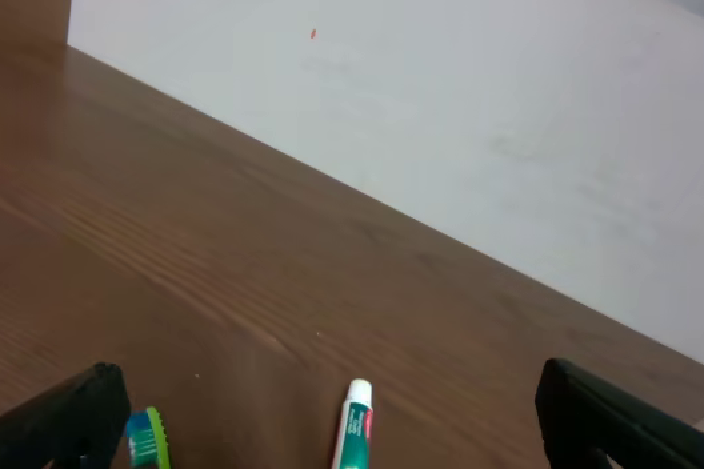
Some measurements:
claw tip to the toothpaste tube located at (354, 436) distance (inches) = 7.7
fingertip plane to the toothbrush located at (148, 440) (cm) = 8.4
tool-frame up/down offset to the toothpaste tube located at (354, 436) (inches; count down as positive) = 6.3
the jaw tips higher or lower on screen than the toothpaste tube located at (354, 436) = higher
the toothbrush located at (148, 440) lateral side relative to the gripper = left
